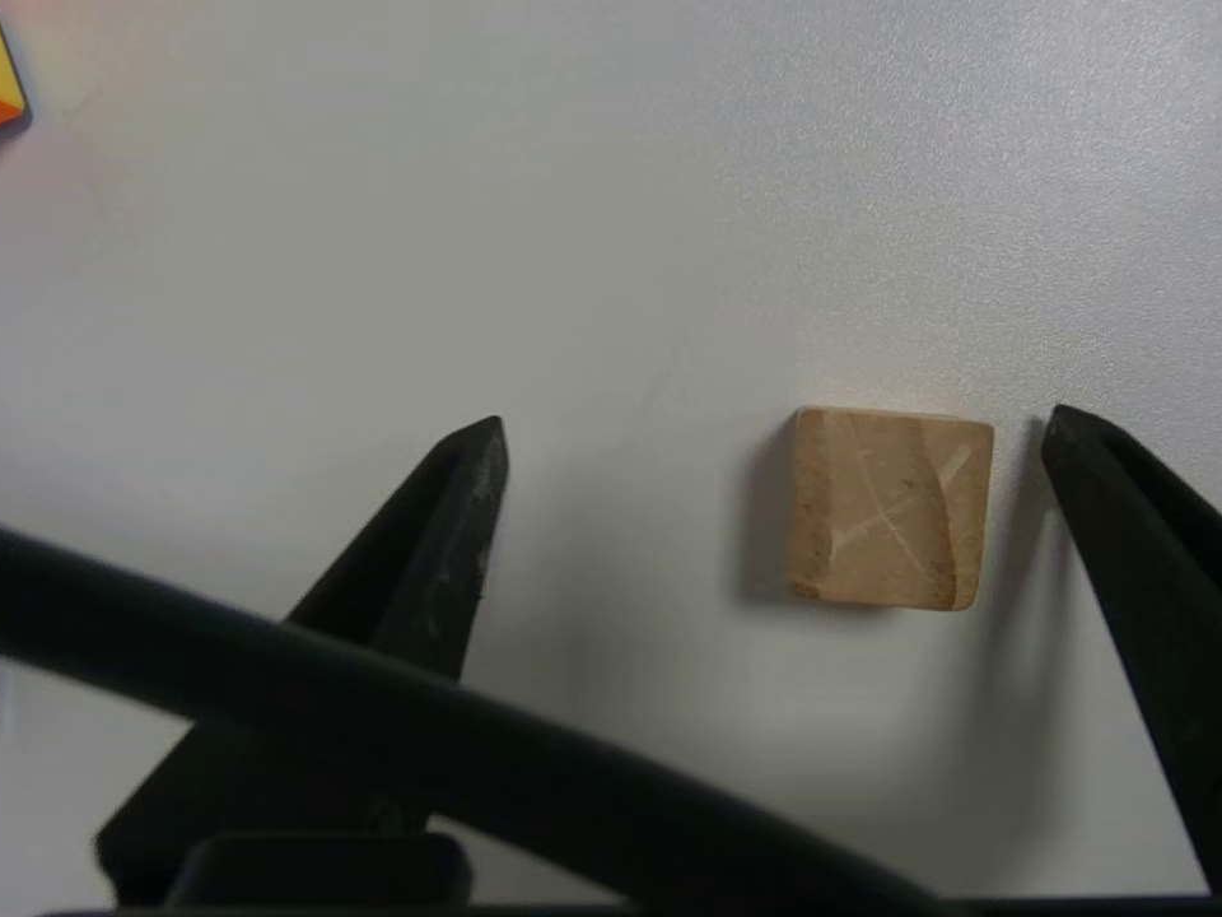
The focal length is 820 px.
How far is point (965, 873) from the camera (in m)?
0.134
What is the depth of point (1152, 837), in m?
0.130
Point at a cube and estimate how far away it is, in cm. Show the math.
Position in the image: (890, 506)
Edge pixels: (789, 501), (985, 516)
Span in pixels = √((985 - 789)² + (516 - 501)²) = 197 px
Actual span ≈ 2.6 cm
Distance = focal length · actual span / span in pixels = 820 · 2.6 / 197 = 10.8 cm
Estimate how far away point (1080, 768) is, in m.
0.130
